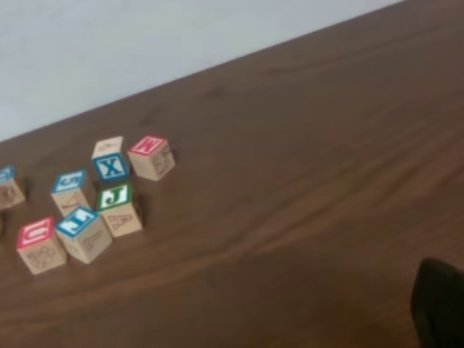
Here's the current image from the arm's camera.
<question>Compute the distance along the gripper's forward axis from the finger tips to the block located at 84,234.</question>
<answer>Something like 22.0cm.</answer>
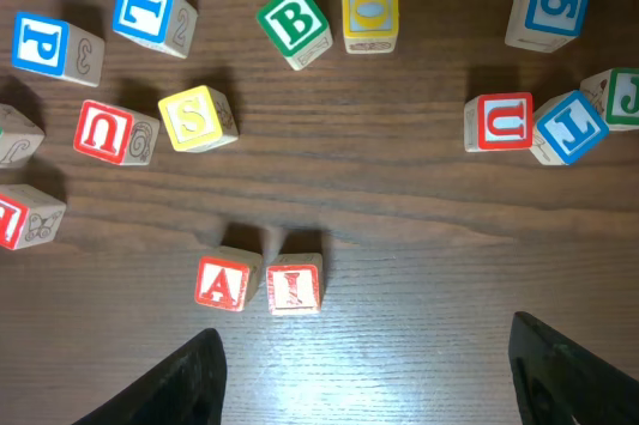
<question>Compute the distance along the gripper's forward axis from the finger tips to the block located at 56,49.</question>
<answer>Something like 15.9cm.</answer>
